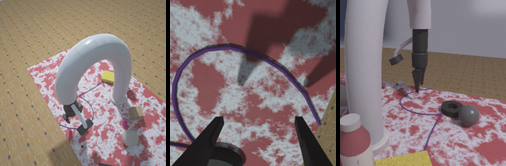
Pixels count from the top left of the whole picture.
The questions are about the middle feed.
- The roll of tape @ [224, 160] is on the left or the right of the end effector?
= left
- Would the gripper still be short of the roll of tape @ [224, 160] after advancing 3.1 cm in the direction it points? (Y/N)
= N
